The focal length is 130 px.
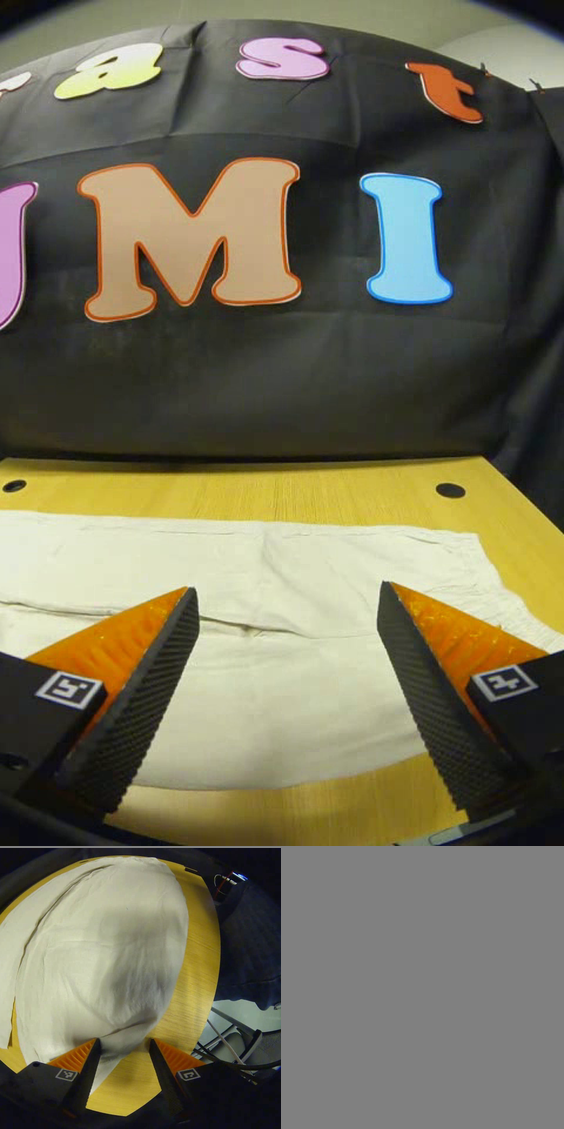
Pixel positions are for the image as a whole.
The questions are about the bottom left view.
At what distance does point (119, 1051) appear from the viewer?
14.1 cm

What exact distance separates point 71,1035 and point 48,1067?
8.6cm

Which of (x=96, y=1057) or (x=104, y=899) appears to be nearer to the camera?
(x=96, y=1057)

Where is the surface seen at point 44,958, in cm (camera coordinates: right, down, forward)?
(-14.3, -5.3, 14.3)

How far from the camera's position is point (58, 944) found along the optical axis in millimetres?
147

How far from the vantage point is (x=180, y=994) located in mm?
160

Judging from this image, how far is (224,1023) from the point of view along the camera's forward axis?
1005 mm

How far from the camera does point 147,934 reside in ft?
0.50

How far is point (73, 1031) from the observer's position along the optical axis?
0.14 m

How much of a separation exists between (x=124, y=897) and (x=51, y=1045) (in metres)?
0.30

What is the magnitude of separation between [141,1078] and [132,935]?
242 millimetres

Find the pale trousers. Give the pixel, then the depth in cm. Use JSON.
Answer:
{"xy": [94, 957], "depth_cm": 14.6}

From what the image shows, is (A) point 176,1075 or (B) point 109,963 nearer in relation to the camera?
(A) point 176,1075

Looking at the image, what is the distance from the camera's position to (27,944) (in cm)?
14.0

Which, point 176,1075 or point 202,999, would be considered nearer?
point 176,1075

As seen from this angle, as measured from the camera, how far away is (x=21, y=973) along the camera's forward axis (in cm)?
13.6

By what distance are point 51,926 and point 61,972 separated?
0.10m

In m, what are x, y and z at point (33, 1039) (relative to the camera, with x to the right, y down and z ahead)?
(-0.172, 0.097, 0.132)
